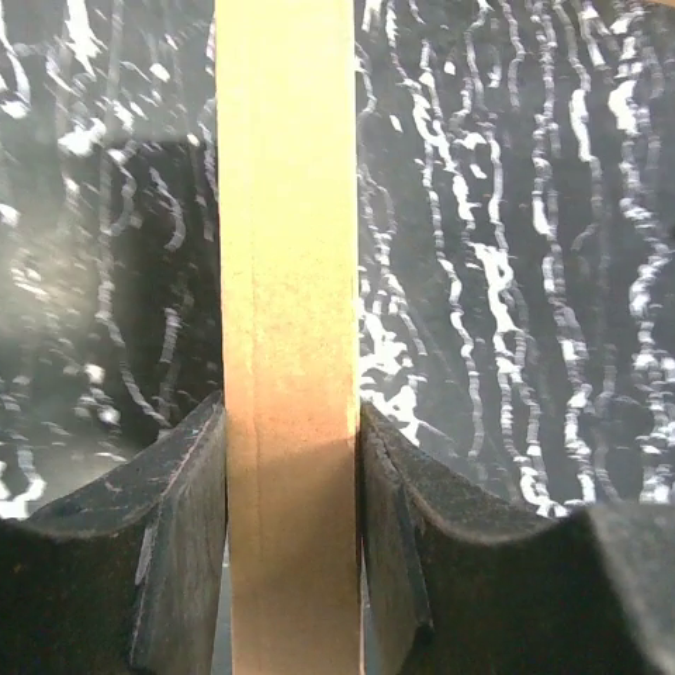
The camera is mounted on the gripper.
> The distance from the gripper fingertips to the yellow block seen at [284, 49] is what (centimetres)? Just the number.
8.8
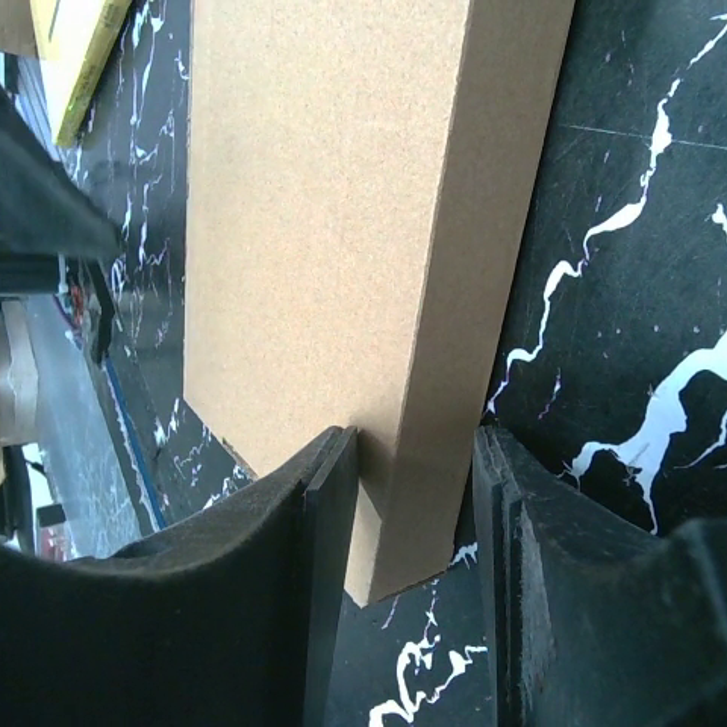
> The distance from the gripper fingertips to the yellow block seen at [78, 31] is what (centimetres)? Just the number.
38.8
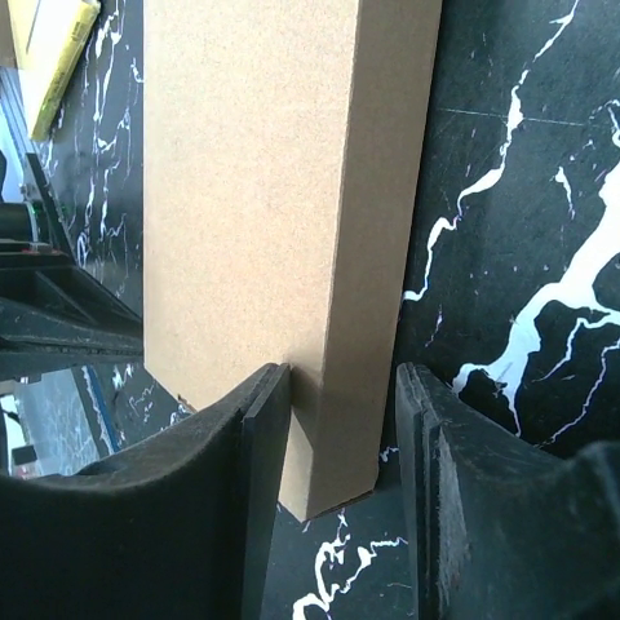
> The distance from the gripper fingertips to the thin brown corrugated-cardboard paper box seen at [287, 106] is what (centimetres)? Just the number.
7.5
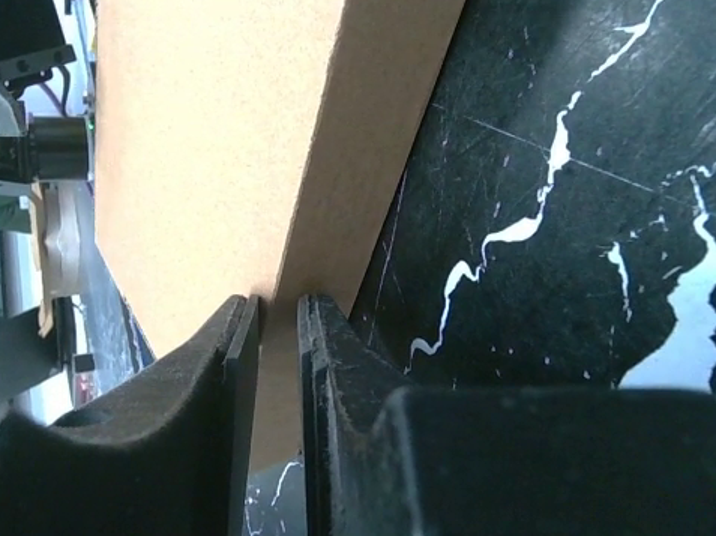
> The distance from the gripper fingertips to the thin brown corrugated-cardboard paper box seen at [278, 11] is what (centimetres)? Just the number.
7.0
